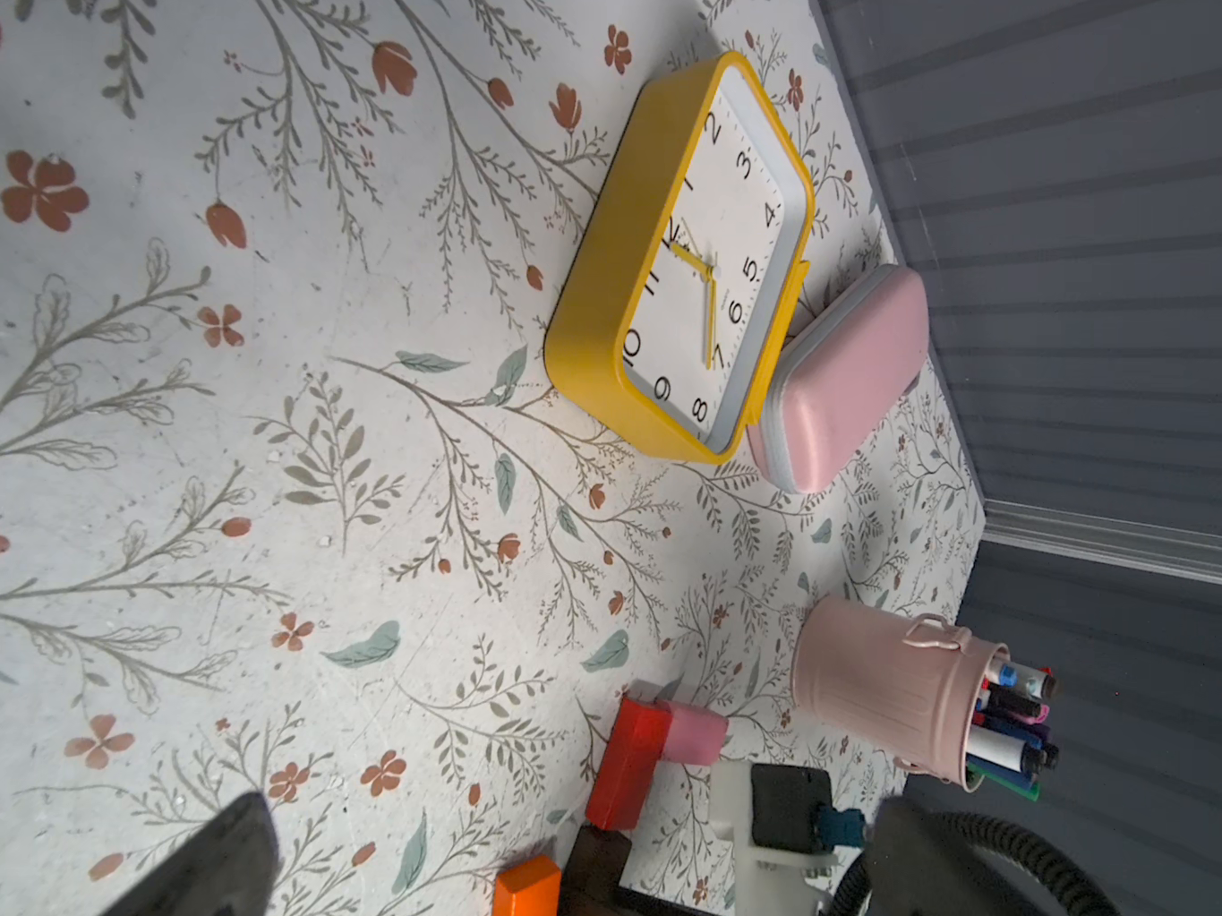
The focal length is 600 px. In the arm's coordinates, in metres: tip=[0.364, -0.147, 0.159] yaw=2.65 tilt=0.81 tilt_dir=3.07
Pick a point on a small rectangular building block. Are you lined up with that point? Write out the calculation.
Small rectangular building block: pixel (641, 722)
Where the gripper would land if lowered straight down: (277, 599)
Offset right in the image ≈ 0.162 m
Offset up in the image ≈ -0.097 m
Image right, in the arm's axes = (cos(yaw), sin(yaw)) = (cos(2.65), sin(2.65)) = (-0.882, 0.472)
Image up, in the arm's axes = (-sin(yaw), cos(yaw)) = (-0.472, -0.882)
Move = offset right · image right + offset up · image up = 0.162 · (-0.882, 0.472) + (-0.097) · (-0.472, -0.882) = (-0.097, 0.162) m
Target = tip + move = (0.364, -0.147) + (-0.097, 0.162) = (0.267, 0.015) m
Length of the move = √((-0.097)² + 0.162²) = 0.189 m
Lined up (within 0.02 m)? 0.189 ≥ 0.02, so no
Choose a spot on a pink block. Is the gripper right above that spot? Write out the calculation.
Pink block: pixel (700, 729)
Where the gripper would land if lowered straight down: (277, 599)
Offset right in the image ≈ 0.210 m
Offset up in the image ≈ -0.120 m
Image right, in the arm's axes = (cos(yaw), sin(yaw)) = (cos(2.65), sin(2.65)) = (-0.882, 0.472)
Image up, in the arm's axes = (-sin(yaw), cos(yaw)) = (-0.472, -0.882)
Move = offset right · image right + offset up · image up = 0.210 · (-0.882, 0.472) + (-0.120) · (-0.472, -0.882) = (-0.129, 0.205) m
Target = tip + move = (0.364, -0.147) + (-0.129, 0.205) = (0.235, 0.058) m
Length of the move = √((-0.129)² + 0.205²) = 0.242 m
Lined up (within 0.02 m)? 0.242 ≥ 0.02, so no
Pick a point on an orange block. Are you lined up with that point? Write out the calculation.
Orange block: pixel (527, 890)
Where the gripper would land if lowered straight down: (277, 599)
Offset right in the image ≈ 0.087 m
Offset up in the image ≈ -0.144 m
Image right, in the arm's axes = (cos(yaw), sin(yaw)) = (cos(2.65), sin(2.65)) = (-0.882, 0.472)
Image up, in the arm's axes = (-sin(yaw), cos(yaw)) = (-0.472, -0.882)
Move = offset right · image right + offset up · image up = 0.087 · (-0.882, 0.472) + (-0.144) · (-0.472, -0.882) = (-0.009, 0.168) m
Target = tip + move = (0.364, -0.147) + (-0.009, 0.168) = (0.355, 0.021) m
Length of the move = √((-0.009)² + 0.168²) = 0.168 m
Lined up (within 0.02 m)? 0.168 ≥ 0.02, so no
